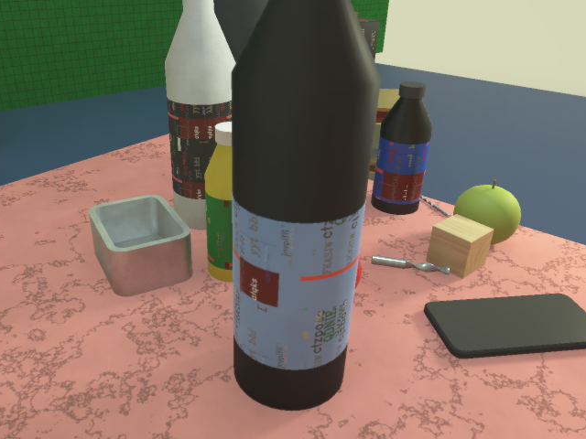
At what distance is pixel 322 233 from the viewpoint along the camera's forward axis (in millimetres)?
312

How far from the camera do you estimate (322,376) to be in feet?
1.219

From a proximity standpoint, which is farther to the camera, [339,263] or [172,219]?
[172,219]

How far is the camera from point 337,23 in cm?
27.4

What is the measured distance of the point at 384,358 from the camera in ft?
1.423

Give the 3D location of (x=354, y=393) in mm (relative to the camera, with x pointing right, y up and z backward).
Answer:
(47, -132, -397)

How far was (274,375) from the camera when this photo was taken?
1.195ft

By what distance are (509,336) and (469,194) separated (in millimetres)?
189

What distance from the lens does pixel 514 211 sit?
57.7 centimetres

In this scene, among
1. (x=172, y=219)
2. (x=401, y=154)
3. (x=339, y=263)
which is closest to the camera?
(x=339, y=263)

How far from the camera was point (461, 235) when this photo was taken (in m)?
0.535

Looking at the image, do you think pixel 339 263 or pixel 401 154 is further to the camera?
pixel 401 154

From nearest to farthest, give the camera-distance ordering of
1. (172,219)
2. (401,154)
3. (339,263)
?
1. (339,263)
2. (172,219)
3. (401,154)

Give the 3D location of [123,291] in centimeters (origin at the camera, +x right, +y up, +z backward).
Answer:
(-16.1, -6.8, -48.4)

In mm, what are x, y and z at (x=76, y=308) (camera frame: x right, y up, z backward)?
(-199, -82, -467)

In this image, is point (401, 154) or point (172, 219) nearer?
point (172, 219)

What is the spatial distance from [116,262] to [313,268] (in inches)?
9.01

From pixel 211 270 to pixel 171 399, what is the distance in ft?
0.533

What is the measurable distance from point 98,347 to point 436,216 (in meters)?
0.436

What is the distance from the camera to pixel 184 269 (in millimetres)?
508

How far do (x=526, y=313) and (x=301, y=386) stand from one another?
238 millimetres

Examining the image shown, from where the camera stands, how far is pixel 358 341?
0.450 metres

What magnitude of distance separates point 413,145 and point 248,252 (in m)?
0.357
